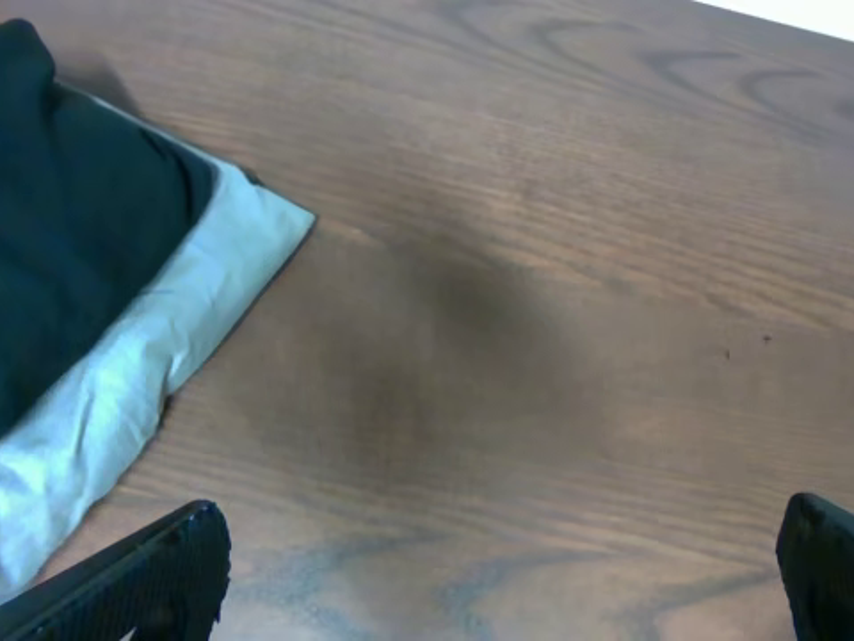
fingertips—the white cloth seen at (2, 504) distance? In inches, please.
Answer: 10.9
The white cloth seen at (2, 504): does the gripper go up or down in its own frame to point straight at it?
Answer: down
